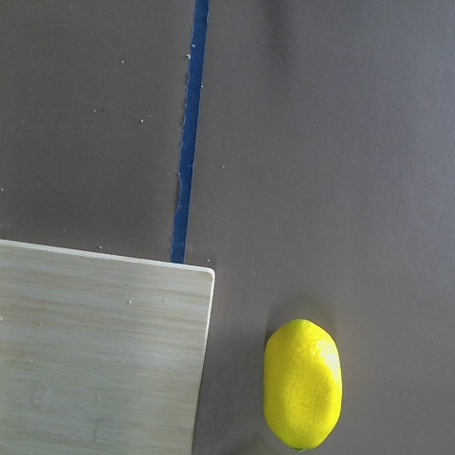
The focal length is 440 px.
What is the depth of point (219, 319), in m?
0.326
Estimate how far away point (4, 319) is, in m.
0.307
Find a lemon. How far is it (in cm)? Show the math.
Location: (301, 370)
Edge pixels: (263, 383), (341, 383)
Size in pixels = 341 - 263 = 78 px
True size ≈ 5.2 cm
Distance from the camera = focal length × true size / size in pixels = 440 × 5.2 / 78 = 29.3 cm
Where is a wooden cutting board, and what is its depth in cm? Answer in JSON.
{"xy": [81, 345], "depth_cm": 31.1}
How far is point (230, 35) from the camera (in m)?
0.315
